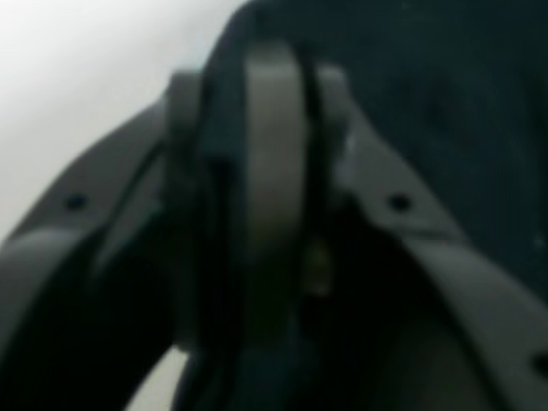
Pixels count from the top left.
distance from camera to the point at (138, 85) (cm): 22
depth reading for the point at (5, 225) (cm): 21
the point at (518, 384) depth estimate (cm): 6
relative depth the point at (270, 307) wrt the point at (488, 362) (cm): 4
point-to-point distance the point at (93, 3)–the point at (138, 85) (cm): 3
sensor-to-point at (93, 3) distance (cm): 22
